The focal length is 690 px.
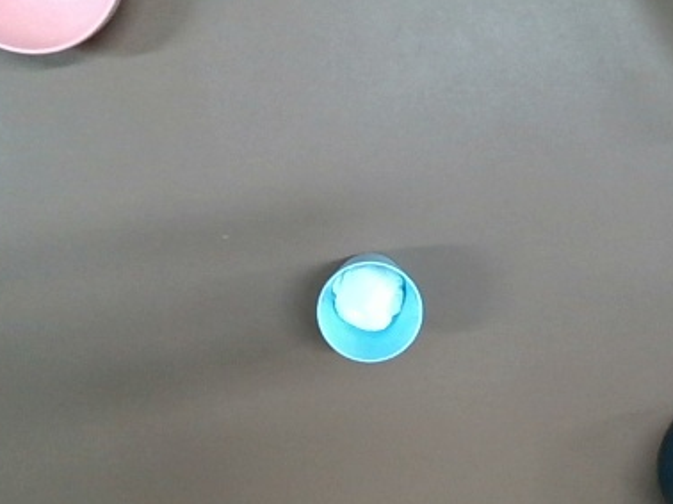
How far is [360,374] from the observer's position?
1.955 feet

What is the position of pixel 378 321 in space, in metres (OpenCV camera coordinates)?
(0.035, 0.058, 0.565)

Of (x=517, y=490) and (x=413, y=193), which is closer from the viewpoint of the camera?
(x=413, y=193)

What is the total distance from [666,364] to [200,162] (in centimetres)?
43.3

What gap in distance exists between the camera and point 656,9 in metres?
0.524

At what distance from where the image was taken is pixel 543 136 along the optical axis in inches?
21.55

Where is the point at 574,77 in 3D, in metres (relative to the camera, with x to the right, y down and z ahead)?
(0.187, -0.137, 0.537)

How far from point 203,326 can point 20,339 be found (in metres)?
0.155

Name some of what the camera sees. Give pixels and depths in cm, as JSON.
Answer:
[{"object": "white-patched cup", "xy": [369, 310], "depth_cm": 56.5}]

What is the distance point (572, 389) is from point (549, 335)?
5.6 cm

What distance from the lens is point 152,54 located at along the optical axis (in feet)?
1.809

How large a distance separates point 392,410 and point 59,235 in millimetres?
313

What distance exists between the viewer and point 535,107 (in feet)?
1.783

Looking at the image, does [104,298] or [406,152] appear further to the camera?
[104,298]

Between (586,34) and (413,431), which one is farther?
(413,431)

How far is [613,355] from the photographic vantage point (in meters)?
0.581

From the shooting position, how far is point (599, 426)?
1.951ft

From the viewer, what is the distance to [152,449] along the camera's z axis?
0.619 m
